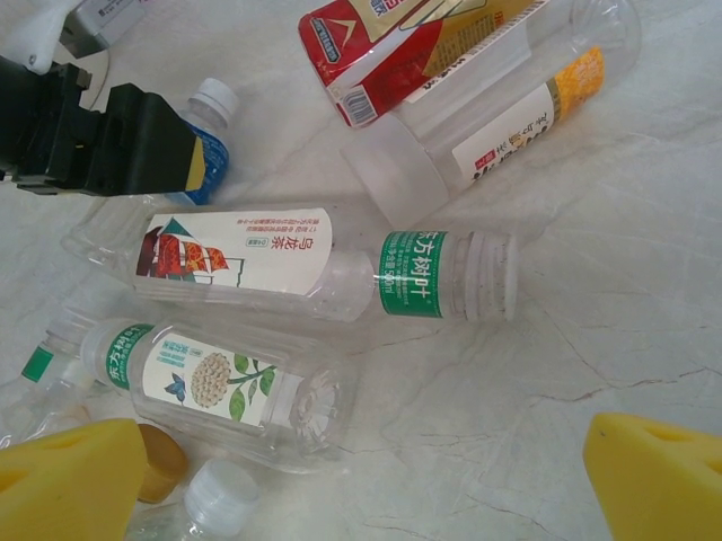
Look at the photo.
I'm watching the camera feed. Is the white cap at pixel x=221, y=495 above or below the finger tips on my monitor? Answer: Below
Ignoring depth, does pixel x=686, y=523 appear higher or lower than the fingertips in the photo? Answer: Lower
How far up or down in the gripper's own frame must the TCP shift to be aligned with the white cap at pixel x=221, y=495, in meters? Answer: Down by 0.103 meters
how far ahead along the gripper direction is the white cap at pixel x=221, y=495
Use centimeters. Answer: About 6.4 centimeters
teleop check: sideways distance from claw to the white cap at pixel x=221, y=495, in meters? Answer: Left by 0.061 meters
